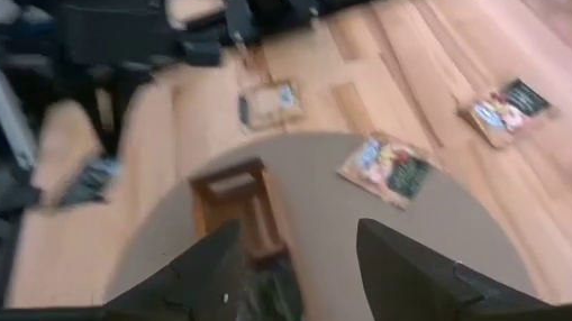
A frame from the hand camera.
In this image, the depth of the spot at pixel (x=489, y=81) is roughly 40.6 centimetres.
Relative to the camera, the spot at pixel (x=569, y=260) sits at a depth of 29.5 centimetres.
The spot at pixel (x=489, y=120) sits 37.3 centimetres from the camera.
Comparing how far the spot at pixel (x=45, y=83) and the spot at pixel (x=370, y=196) are from the camera, the farther is the spot at pixel (x=45, y=83).
The depth of the spot at pixel (x=201, y=138) is 44.1 centimetres.
The spot at pixel (x=154, y=104) is at a depth of 49.2 centimetres.
